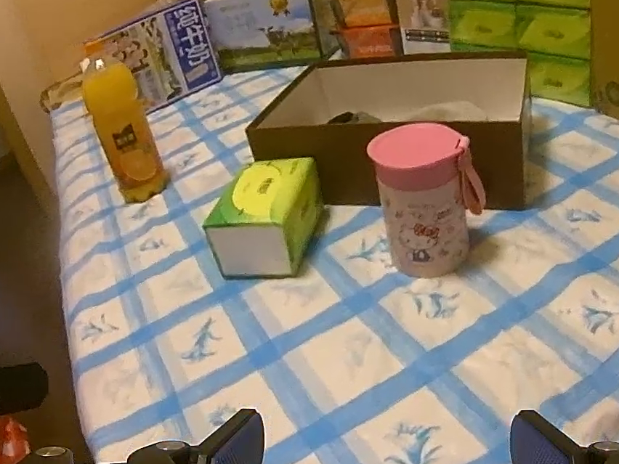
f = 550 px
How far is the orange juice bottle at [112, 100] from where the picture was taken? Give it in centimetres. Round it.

In camera coordinates, the orange juice bottle at [112, 100] has a depth of 71 centimetres.

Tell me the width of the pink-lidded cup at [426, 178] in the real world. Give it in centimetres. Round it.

Width-wise, the pink-lidded cup at [426, 178] comes in at 10 centimetres.

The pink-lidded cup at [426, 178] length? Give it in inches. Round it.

Measured along its longest side, the pink-lidded cup at [426, 178] is about 6 inches.

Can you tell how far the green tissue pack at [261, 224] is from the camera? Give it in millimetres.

From where the picture was taken, the green tissue pack at [261, 224] is about 558 millimetres away.

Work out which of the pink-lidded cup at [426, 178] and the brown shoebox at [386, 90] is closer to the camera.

For the pink-lidded cup at [426, 178] versus the brown shoebox at [386, 90], closer to the camera is the pink-lidded cup.

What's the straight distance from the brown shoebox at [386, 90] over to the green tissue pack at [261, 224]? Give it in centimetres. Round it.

The brown shoebox at [386, 90] and the green tissue pack at [261, 224] sit about 38 centimetres from each other.

